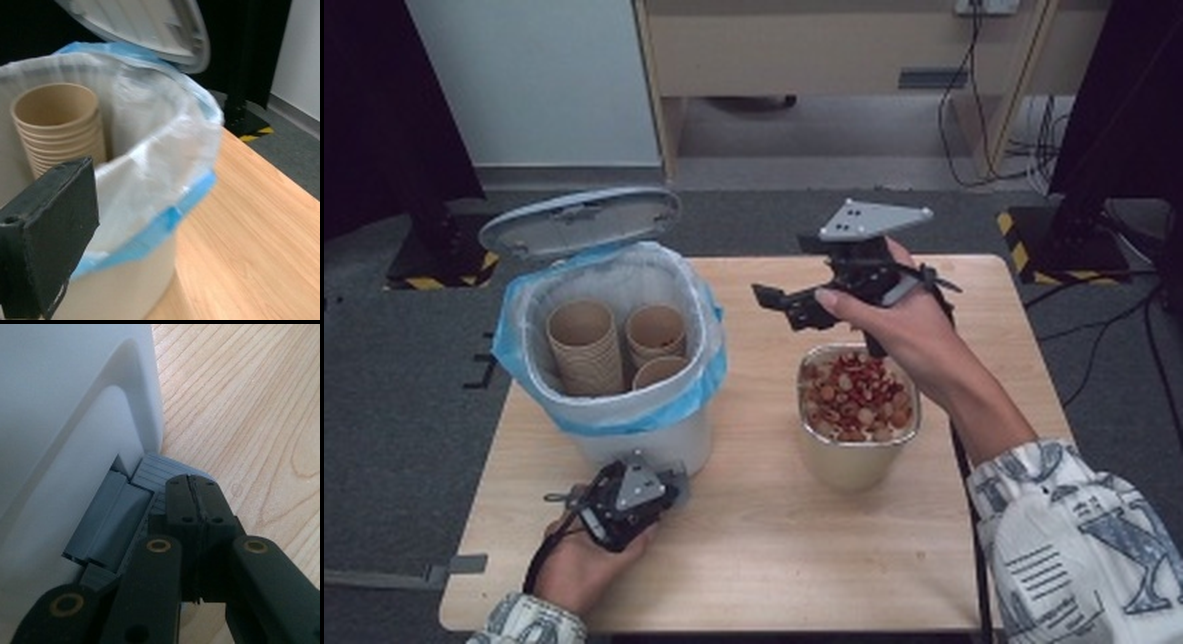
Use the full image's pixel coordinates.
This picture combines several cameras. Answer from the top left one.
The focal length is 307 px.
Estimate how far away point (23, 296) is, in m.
0.063
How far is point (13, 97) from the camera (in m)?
0.293
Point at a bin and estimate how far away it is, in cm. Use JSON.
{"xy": [127, 293], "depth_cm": 28.2}
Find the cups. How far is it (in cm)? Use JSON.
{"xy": [59, 127], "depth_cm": 25.6}
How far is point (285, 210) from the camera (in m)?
0.473
